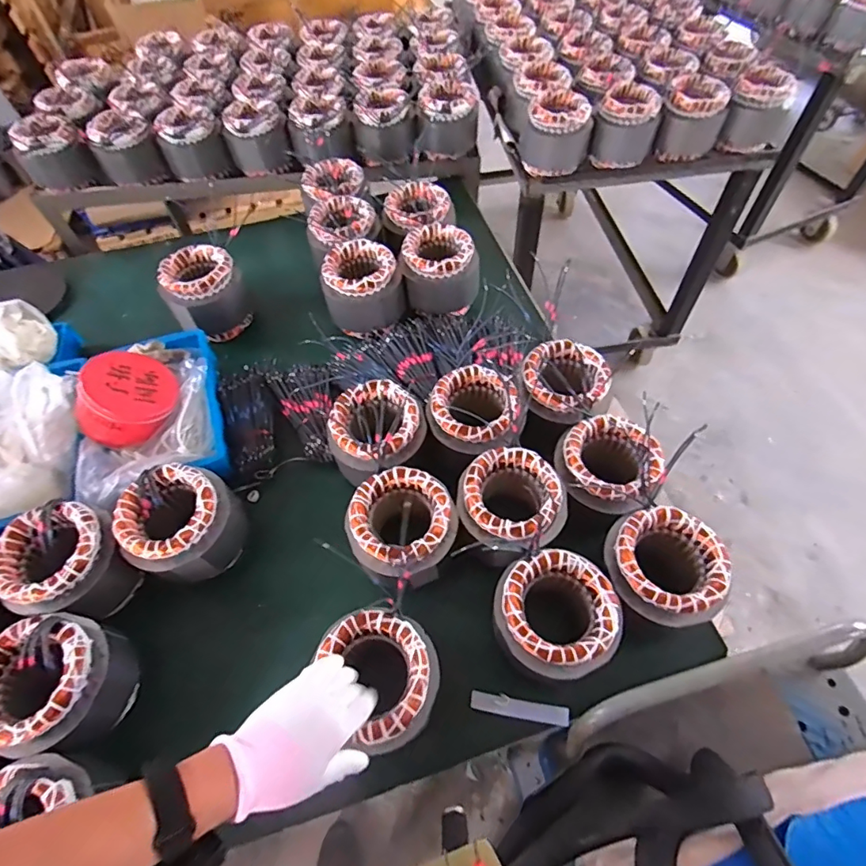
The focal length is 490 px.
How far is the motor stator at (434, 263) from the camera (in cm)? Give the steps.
Opposite edges: (438, 223), (438, 315)
Real size ~ 17.9 cm
Apparent size = 315 - 223 = 92 px
Depth = focal length * real size / apparent size = 490 * 17.9 / 92 = 95.3 cm
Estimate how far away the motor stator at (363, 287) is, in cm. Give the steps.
Opposite edges: (349, 240), (377, 331)
Real size ~ 18.0 cm
Apparent size = sqrt((377 - 349)**2 + (331 - 240)**2) = 95 px
Depth = focal length * real size / apparent size = 490 * 18.0 / 95 = 92.8 cm
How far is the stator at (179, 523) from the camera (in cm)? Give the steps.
Opposite edges: (110, 525), (248, 525)
Real size ~ 19.7 cm
Apparent size = 248 - 110 = 138 px
Depth = focal length * real size / apparent size = 490 * 19.7 / 138 = 69.9 cm
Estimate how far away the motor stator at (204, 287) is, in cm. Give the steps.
Opposite edges: (180, 248), (234, 338)
Real size ~ 20.4 cm
Apparent size = sqrt((234 - 180)**2 + (338 - 248)**2) = 105 px
Depth = focal length * real size / apparent size = 490 * 20.4 / 105 = 95.2 cm
